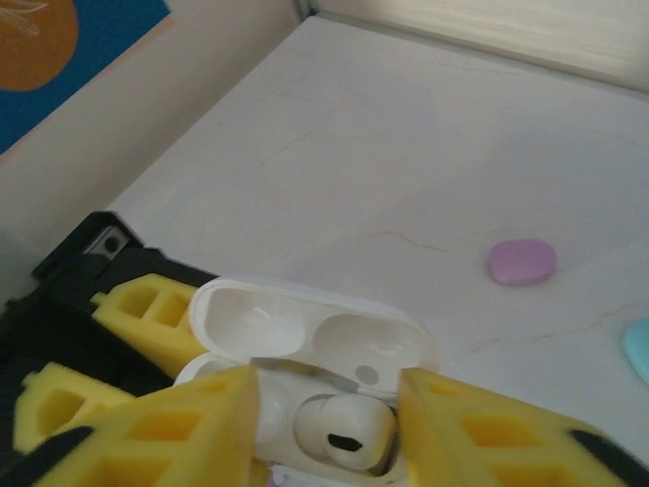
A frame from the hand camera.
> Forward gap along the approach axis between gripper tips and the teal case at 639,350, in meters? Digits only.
0.178
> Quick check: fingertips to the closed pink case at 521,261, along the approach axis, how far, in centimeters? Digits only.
26.0
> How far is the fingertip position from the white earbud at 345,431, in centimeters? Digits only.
1.2
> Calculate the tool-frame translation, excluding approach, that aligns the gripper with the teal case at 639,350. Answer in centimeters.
right: 25.0 and down: 14.5
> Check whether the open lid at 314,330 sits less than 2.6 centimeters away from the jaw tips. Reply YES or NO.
YES
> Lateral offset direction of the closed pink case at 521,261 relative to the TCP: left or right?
right
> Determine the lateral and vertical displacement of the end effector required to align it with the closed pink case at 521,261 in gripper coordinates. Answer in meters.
right: 0.185 and down: 0.110
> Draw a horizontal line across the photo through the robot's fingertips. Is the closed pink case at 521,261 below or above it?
above
